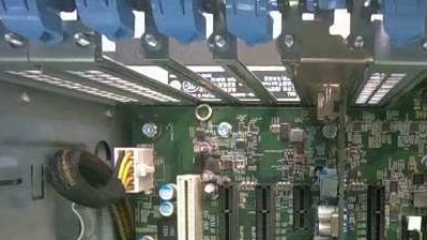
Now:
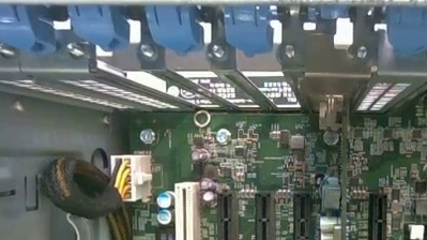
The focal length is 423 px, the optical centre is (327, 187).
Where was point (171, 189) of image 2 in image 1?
[173, 181]
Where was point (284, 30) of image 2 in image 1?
[283, 21]
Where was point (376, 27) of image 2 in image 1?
[372, 17]
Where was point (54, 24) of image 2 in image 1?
[61, 14]
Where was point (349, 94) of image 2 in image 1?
[347, 85]
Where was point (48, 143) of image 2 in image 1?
[53, 134]
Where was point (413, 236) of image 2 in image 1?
[411, 227]
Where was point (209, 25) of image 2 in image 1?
[211, 16]
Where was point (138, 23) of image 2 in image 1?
[142, 14]
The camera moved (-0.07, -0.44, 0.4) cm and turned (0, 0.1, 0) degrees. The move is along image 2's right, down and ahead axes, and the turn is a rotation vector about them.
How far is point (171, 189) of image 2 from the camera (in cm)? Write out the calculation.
Same point in image 1: (173, 181)
Lens distortion: small
With the camera's turn undone = (173, 181) rotated by (0, -0.1, 0) degrees = (172, 181)
Disparity in y = 181 - 189 = -8 px, too small to triangulate
Depth ~ 23.0 cm
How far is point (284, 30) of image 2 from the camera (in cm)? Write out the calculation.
Same point in image 1: (283, 21)
Lens distortion: small
With the camera's turn undone = (283, 21) rotated by (0, -0.1, 0) degrees = (282, 21)
Disparity in y = 21 - 30 = -9 px, too small to triangulate
Depth ~ 11.8 cm
